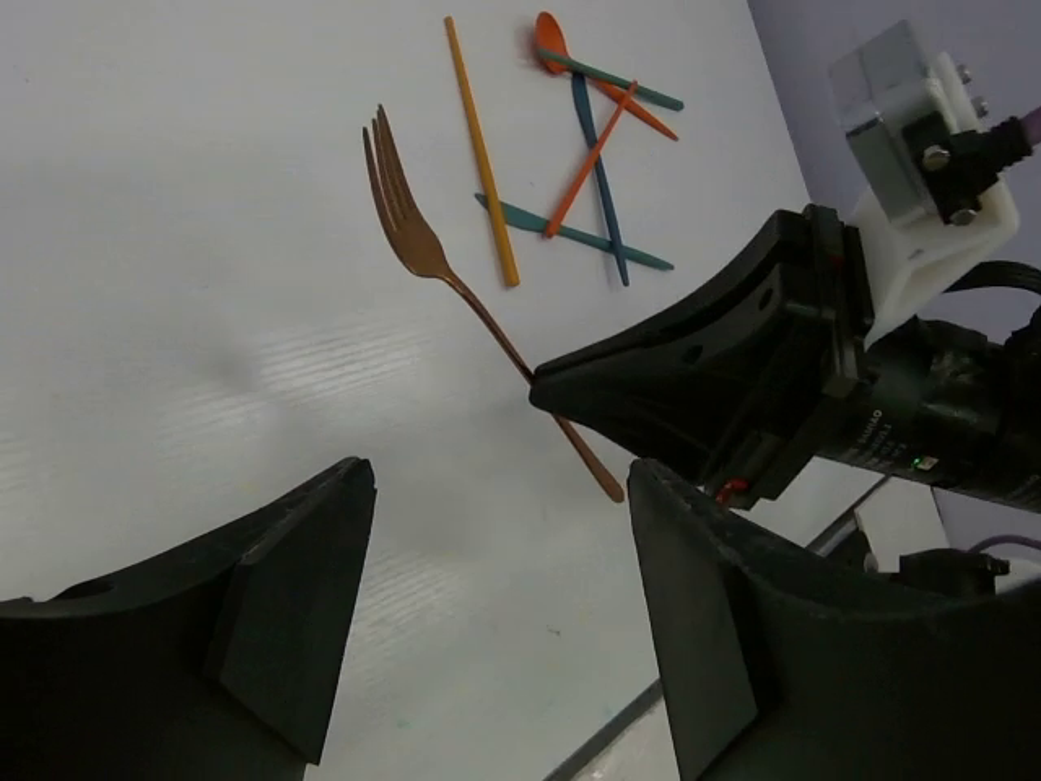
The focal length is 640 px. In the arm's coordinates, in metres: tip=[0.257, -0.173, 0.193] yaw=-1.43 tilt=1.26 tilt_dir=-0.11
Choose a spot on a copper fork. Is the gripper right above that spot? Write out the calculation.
Copper fork: at (413, 239)
Spot straight below the gripper: (267, 527)
Gap right in the picture ≈ 0.003 m
Gap up in the picture ≈ 0.088 m
Picture right, in the arm's axes = (cos(yaw), sin(yaw)) = (cos(-1.43), sin(-1.43)) = (0.140, -0.990)
Picture up, in the arm's axes = (-sin(yaw), cos(yaw)) = (0.990, 0.140)
Move = gap right · picture right + gap up · picture up = 0.003 · (0.140, -0.990) + 0.088 · (0.990, 0.140) = (0.088, 0.009) m
Target = tip + move = (0.257, -0.173) + (0.088, 0.009) = (0.345, -0.164) m
Length of the move = √(0.088² + 0.009²) = 0.088 m
Lined up (within 0.02 m)? 0.088 ≥ 0.02, so no
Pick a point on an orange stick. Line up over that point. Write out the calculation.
Orange stick: at (594, 153)
Spot straight below the gripper: (267, 527)
Gap right in the picture ≈ 0.204 m
Gap up in the picture ≈ 0.283 m
Picture right, in the arm's axes = (cos(yaw), sin(yaw)) = (cos(-1.43), sin(-1.43)) = (0.140, -0.990)
Picture up, in the arm's axes = (-sin(yaw), cos(yaw)) = (0.990, 0.140)
Move = gap right · picture right + gap up · picture up = 0.204 · (0.140, -0.990) + 0.283 · (0.990, 0.140) = (0.309, -0.162) m
Target = tip + move = (0.257, -0.173) + (0.309, -0.162) = (0.566, -0.335) m
Length of the move = √(0.309² + (-0.162)²) = 0.349 m
Lined up before the move (within 0.02 m)? 0.349 ≥ 0.02, so no
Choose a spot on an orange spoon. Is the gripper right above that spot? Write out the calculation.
Orange spoon: at (547, 31)
Spot straight below the gripper: (267, 527)
Gap right in the picture ≈ 0.154 m
Gap up in the picture ≈ 0.362 m
Picture right, in the arm's axes = (cos(yaw), sin(yaw)) = (cos(-1.43), sin(-1.43)) = (0.140, -0.990)
Picture up, in the arm's axes = (-sin(yaw), cos(yaw)) = (0.990, 0.140)
Move = gap right · picture right + gap up · picture up = 0.154 · (0.140, -0.990) + 0.362 · (0.990, 0.140) = (0.380, -0.102) m
Target = tip + move = (0.257, -0.173) + (0.380, -0.102) = (0.637, -0.275) m
Length of the move = √(0.380² + (-0.102)²) = 0.393 m
Lined up (within 0.02 m)? 0.393 ≥ 0.02, so no
